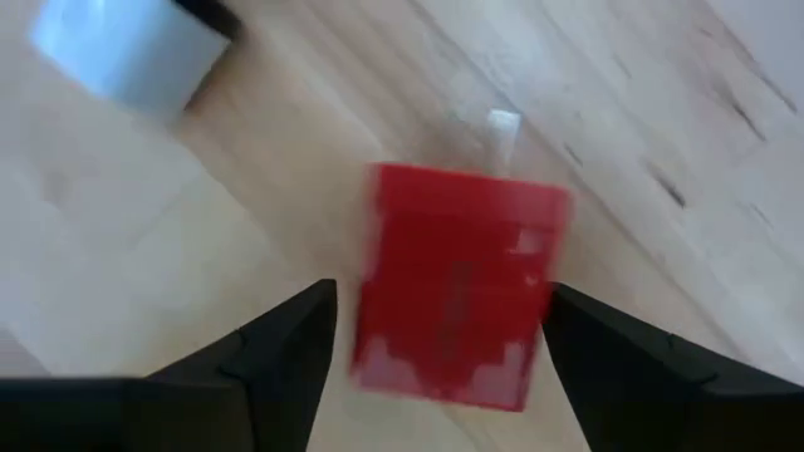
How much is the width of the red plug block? Around 40 millimetres.
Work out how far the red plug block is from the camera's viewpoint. Around 89 millimetres.
